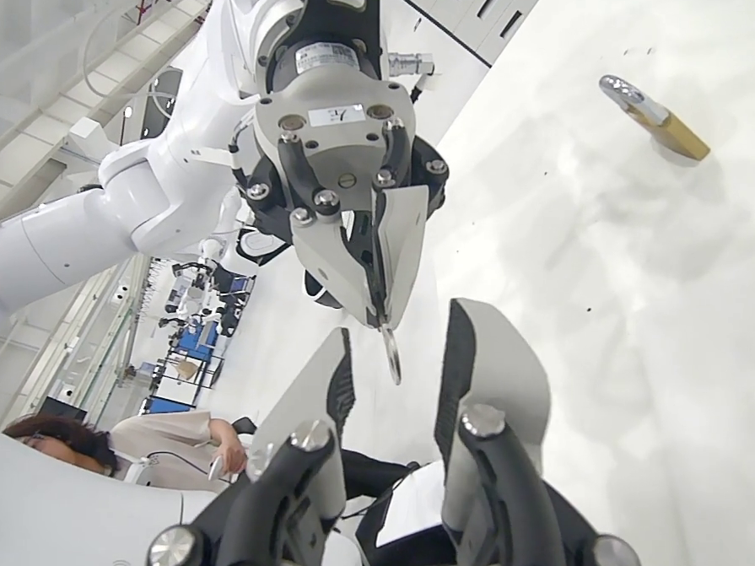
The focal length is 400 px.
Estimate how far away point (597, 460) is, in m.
0.210
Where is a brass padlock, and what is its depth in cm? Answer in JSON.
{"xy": [658, 122], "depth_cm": 20.3}
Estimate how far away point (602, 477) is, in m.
0.204
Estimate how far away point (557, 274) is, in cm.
27.9
